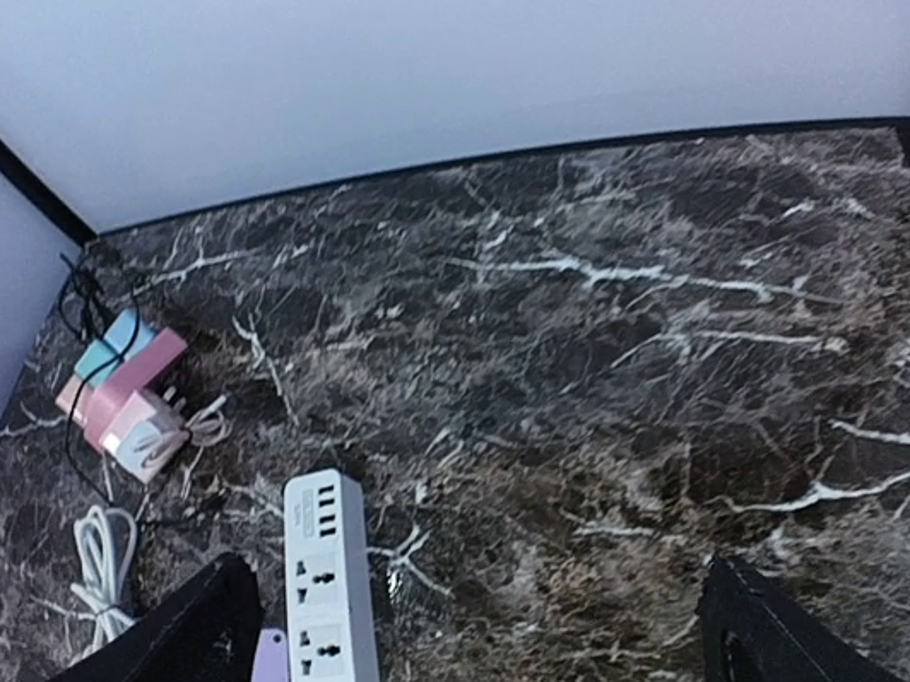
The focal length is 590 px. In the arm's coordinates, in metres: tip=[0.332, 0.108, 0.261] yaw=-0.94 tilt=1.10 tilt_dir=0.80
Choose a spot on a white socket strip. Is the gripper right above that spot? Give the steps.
White socket strip: at (329, 578)
Going straight down, the gripper lands at: (627, 635)
Offset right in the image ≈ -0.184 m
Offset up in the image ≈ 0.039 m
Image right, in the arm's axes = (cos(yaw), sin(yaw)) = (cos(-0.94), sin(-0.94)) = (0.590, -0.808)
Image up, in the arm's axes = (-sin(yaw), cos(yaw)) = (0.808, 0.590)
Move = offset right · image right + offset up · image up = -0.184 · (0.590, -0.808) + 0.039 · (0.808, 0.590) = (-0.077, 0.172) m
Goal = tip + move = (0.332, 0.108) + (-0.077, 0.172) = (0.255, 0.280) m
Length of the move = √((-0.077)² + 0.172²) = 0.188 m
Lined up (within 0.02 m)? 0.188 ≥ 0.02, so no
